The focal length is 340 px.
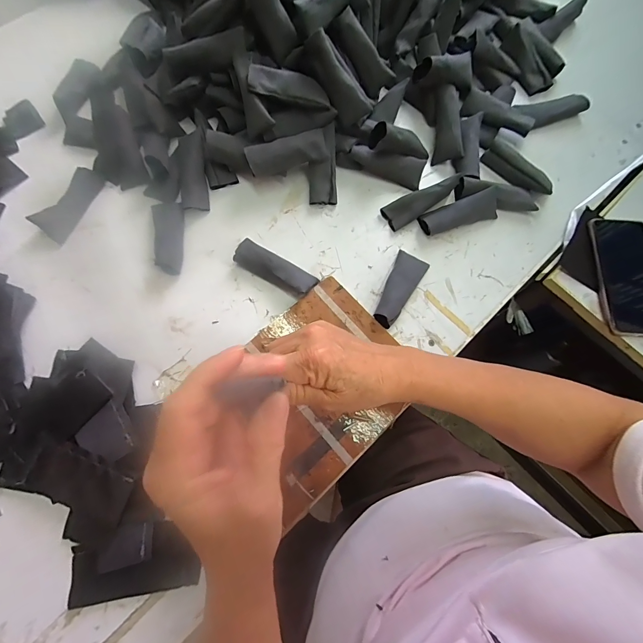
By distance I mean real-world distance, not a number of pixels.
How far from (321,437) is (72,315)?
340 mm

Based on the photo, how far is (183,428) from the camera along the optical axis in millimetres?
155

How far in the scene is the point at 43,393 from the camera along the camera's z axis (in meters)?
0.364

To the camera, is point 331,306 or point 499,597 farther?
point 331,306

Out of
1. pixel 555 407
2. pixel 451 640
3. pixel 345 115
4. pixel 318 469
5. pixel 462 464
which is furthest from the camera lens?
pixel 345 115

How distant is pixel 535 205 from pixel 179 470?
1.725 feet

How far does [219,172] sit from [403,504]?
47.3 centimetres

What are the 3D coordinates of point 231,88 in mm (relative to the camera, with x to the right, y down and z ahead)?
(-122, -318, 457)

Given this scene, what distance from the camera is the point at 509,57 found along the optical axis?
0.523 metres

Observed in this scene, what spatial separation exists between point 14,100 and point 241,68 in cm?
37.4

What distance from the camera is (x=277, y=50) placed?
435 millimetres

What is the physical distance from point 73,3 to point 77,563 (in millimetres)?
830

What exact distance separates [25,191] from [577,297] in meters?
0.757

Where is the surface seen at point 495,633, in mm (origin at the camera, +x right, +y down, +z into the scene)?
(102, 183, 197)

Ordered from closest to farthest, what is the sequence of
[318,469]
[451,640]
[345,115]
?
[451,640] < [318,469] < [345,115]

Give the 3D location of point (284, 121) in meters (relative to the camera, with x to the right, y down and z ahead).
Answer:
(-0.049, -0.267, 0.448)

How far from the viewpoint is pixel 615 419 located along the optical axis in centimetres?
25.7

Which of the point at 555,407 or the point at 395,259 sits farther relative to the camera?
the point at 395,259

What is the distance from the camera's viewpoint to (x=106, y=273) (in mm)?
433

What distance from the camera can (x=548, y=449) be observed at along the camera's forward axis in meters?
0.281

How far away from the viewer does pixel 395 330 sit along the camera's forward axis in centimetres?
41.9

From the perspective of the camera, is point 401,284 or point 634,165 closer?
point 401,284

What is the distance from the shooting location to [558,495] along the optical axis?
1.373 feet
